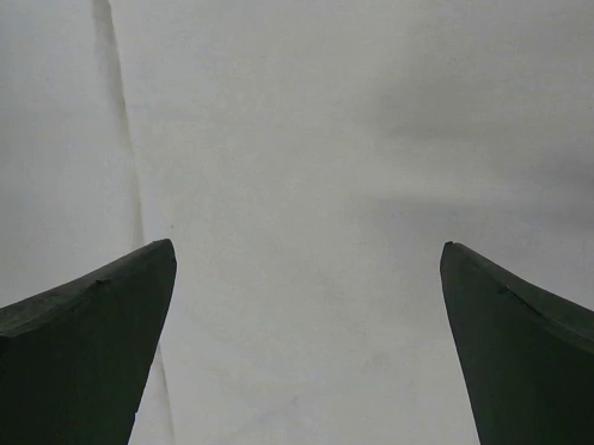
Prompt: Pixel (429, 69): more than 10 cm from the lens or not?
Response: Yes

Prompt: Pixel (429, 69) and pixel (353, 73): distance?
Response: Roughly 3.4 cm

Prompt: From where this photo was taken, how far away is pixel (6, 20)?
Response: Roughly 29.7 cm

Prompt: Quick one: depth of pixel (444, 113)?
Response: Roughly 19.3 cm

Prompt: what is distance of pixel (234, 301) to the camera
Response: Roughly 28.1 cm

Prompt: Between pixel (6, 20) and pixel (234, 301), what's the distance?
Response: Roughly 22.8 cm

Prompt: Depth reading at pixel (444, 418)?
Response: Roughly 23.9 cm

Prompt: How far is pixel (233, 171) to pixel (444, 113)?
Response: Roughly 11.4 cm

